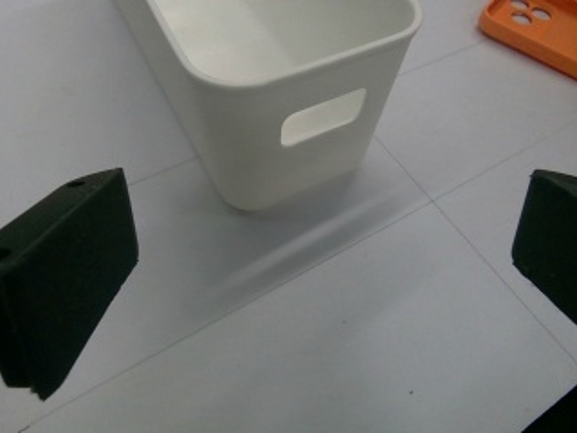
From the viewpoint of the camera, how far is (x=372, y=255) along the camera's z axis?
201 millimetres

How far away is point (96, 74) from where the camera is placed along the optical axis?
264 millimetres

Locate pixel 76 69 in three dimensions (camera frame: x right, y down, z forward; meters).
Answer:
(-0.142, -0.099, 0.266)

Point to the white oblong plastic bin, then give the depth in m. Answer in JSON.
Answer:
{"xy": [278, 100], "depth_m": 0.139}

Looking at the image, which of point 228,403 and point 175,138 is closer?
point 228,403

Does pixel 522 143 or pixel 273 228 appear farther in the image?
pixel 522 143

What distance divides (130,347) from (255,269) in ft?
0.214

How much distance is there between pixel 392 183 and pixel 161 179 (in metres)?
0.131

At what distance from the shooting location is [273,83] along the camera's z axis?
0.131m

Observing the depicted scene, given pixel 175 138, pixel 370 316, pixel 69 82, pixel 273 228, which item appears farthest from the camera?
pixel 69 82

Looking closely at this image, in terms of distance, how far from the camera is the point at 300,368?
0.172 m

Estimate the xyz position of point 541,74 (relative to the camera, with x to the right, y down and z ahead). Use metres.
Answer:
(0.183, -0.102, 0.275)

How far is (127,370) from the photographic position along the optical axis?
170 mm

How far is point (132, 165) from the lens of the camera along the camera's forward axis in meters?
0.226

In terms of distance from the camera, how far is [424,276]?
0.195m

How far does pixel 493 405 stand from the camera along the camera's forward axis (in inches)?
6.52

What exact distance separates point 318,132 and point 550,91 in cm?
20.1

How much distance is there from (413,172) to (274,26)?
6.06 inches
